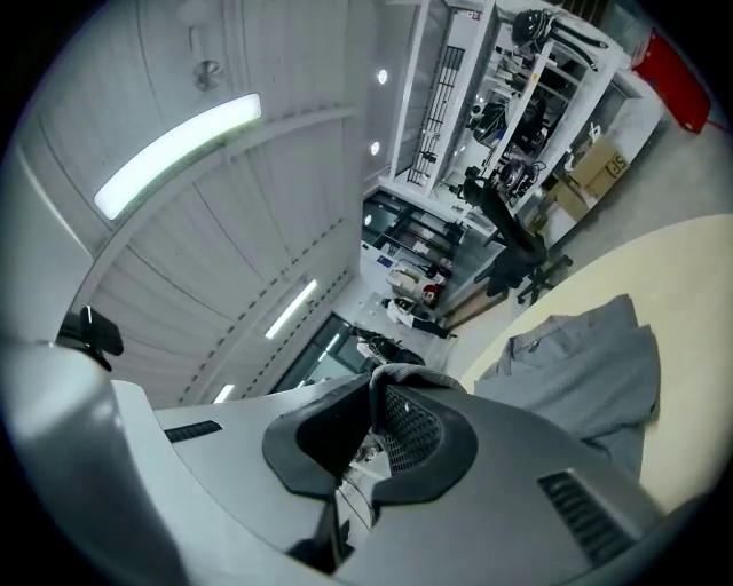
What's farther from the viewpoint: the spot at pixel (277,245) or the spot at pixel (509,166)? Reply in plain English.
The spot at pixel (277,245) is more distant.
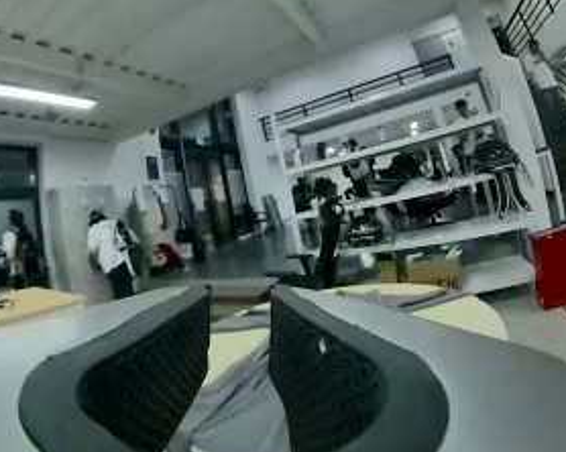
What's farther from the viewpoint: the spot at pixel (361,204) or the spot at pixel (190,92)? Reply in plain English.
The spot at pixel (190,92) is more distant.
